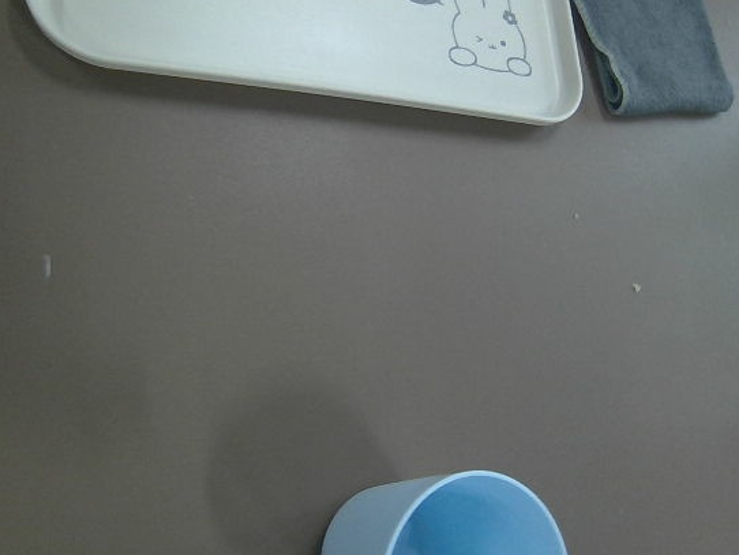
1. How much distance separates the camera from the spot at (446, 71)?
Roughly 36.4 cm.
2. Is the spot at (23, 409) or is the spot at (235, 145) the farther one from the camera?
The spot at (235, 145).
3. What's the depth of the spot at (42, 450) in this frame?
Roughly 23.9 cm.
4. What distance separates the spot at (376, 400) from the camera?
Roughly 30.1 cm.
5. Tell me how far it is between the spot at (446, 71) and the spot at (659, 252).
Roughly 18.0 cm.
6. How far does the camera sit from the spot at (659, 252)?
Roughly 40.7 cm.
7. What is the distance between the camera and the spot at (606, 124)?
Roughly 41.3 cm.
